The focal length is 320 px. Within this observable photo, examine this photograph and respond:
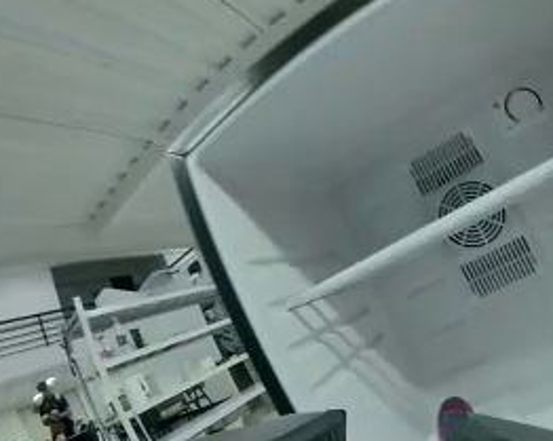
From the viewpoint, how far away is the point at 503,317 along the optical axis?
300 millimetres

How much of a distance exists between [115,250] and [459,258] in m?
4.211

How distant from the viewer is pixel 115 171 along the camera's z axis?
9.651 feet

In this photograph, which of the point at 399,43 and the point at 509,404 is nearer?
the point at 399,43

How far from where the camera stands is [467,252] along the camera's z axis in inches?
12.93

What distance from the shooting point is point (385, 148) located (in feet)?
1.255

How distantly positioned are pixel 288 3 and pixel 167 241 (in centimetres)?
327.7

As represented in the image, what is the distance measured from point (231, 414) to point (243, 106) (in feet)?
12.092

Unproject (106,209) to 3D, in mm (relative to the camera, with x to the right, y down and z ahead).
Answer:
(-1700, -127, 3281)

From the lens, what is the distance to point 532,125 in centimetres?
28.4

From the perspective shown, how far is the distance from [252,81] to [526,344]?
408 mm

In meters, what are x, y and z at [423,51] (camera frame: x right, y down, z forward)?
(0.118, -0.154, 0.248)

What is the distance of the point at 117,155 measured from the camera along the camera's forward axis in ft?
9.029

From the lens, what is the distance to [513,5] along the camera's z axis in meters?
0.194

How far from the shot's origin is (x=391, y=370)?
343mm

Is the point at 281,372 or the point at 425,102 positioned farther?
the point at 425,102
